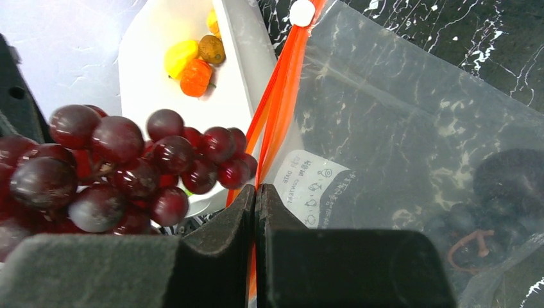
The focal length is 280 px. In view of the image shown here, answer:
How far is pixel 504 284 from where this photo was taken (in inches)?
10.16

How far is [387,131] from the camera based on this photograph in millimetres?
343

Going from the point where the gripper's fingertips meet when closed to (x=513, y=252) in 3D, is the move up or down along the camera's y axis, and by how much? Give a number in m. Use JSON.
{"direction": "down", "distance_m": 0.072}

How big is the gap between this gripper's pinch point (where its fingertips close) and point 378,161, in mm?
240

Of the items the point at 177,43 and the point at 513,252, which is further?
the point at 177,43

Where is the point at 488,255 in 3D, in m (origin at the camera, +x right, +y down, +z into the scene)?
(0.211, 0.096, 0.269)

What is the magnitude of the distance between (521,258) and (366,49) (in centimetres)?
28.5

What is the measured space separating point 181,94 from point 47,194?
58.0 centimetres

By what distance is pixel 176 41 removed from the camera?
60.8 cm

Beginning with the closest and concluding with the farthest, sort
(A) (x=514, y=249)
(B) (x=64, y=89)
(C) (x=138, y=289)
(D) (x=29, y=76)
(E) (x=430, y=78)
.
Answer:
(C) (x=138, y=289)
(A) (x=514, y=249)
(E) (x=430, y=78)
(D) (x=29, y=76)
(B) (x=64, y=89)

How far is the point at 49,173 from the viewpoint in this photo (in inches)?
3.93

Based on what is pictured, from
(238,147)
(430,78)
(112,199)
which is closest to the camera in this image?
(112,199)

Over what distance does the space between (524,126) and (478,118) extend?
0.037 meters

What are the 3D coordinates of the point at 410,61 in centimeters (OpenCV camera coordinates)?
(16.7, -11.6, 33.4)

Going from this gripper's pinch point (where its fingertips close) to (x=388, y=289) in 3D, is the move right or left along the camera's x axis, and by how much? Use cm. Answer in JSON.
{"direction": "right", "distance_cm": 2.1}

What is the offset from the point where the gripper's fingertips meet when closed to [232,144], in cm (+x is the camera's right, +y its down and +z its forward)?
(-1.3, -2.4, 0.1)

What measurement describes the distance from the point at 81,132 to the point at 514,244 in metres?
0.348

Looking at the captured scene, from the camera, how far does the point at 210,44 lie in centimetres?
54.7

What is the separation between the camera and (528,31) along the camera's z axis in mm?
264

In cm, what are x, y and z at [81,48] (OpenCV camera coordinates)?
(-38.7, -22.0, 55.7)

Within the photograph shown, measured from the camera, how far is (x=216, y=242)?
7.4 centimetres

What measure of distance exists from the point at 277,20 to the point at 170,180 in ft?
1.435

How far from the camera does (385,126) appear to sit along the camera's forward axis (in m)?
0.345

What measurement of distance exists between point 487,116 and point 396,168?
103 mm

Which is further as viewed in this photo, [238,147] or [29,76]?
[29,76]

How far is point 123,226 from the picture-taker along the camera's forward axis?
4.58 inches

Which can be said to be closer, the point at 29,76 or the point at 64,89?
the point at 29,76
